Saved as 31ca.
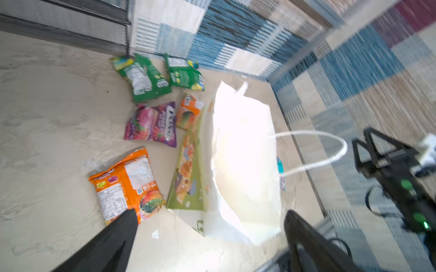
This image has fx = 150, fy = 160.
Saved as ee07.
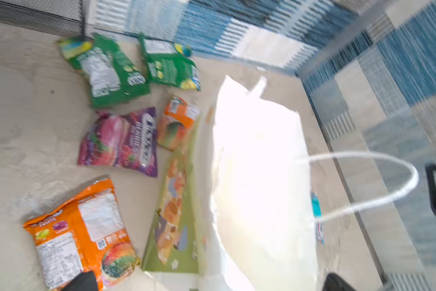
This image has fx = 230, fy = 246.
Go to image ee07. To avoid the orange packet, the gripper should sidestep right.
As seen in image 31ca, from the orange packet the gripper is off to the right.
